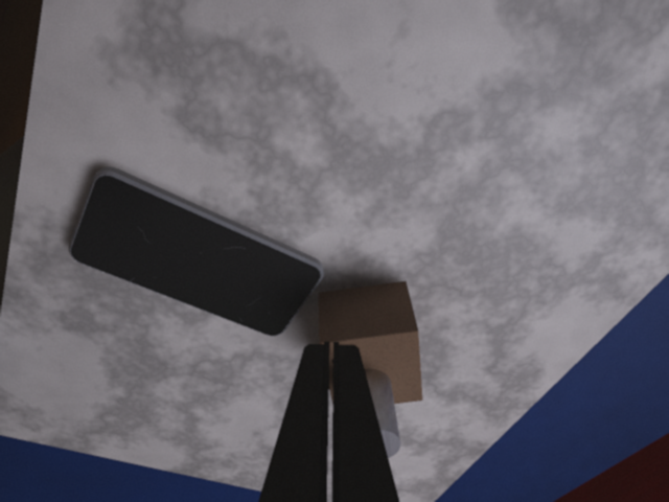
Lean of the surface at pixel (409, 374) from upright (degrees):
90
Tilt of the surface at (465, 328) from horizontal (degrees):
0
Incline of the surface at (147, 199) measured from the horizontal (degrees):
1
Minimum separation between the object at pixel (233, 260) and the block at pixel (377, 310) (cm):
0.6
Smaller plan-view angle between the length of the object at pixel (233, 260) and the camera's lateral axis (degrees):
30
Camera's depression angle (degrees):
55
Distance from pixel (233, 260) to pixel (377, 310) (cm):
9.5
